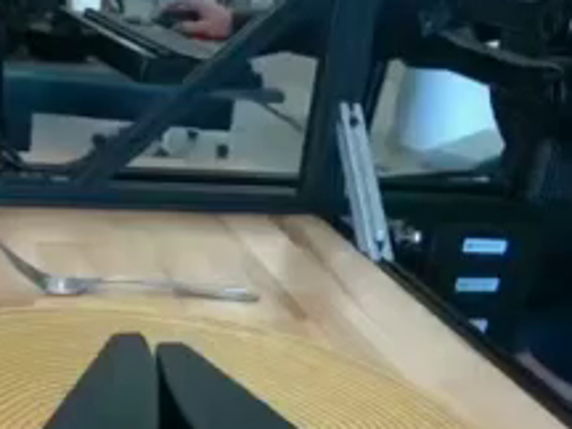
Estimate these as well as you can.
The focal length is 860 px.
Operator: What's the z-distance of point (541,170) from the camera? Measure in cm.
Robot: 88.6 centimeters from the camera.
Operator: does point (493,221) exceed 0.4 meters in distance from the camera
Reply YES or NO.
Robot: YES
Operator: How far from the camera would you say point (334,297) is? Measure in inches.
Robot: That's 19.6 inches.
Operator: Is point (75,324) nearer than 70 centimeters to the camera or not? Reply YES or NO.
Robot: YES
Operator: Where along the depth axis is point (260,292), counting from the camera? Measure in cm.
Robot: 47.7 centimeters.
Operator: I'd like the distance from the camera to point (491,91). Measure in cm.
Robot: Its depth is about 88.9 centimeters.
